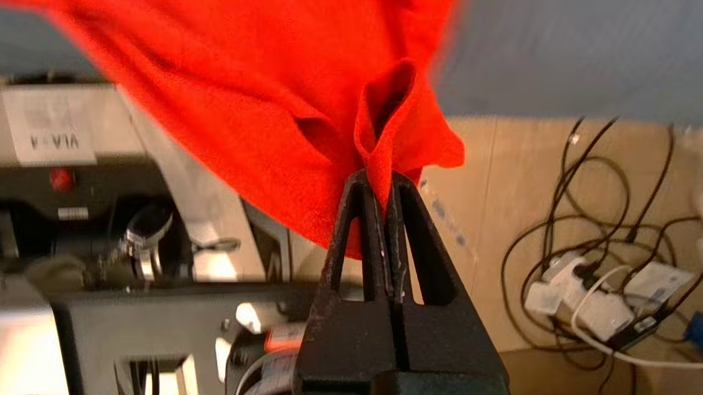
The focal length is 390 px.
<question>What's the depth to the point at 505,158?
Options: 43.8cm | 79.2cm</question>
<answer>79.2cm</answer>
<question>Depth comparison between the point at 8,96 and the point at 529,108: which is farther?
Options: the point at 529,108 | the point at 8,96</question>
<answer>the point at 8,96</answer>
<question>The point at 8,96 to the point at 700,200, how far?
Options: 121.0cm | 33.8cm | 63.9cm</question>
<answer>121.0cm</answer>
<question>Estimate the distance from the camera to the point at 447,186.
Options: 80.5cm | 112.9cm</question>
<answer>80.5cm</answer>
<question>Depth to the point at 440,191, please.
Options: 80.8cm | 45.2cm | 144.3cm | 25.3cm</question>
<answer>80.8cm</answer>
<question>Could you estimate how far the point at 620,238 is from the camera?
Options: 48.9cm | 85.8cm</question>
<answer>85.8cm</answer>
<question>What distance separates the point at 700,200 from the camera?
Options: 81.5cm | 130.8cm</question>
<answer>81.5cm</answer>
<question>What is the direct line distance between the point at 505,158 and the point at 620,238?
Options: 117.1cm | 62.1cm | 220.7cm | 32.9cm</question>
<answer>32.9cm</answer>
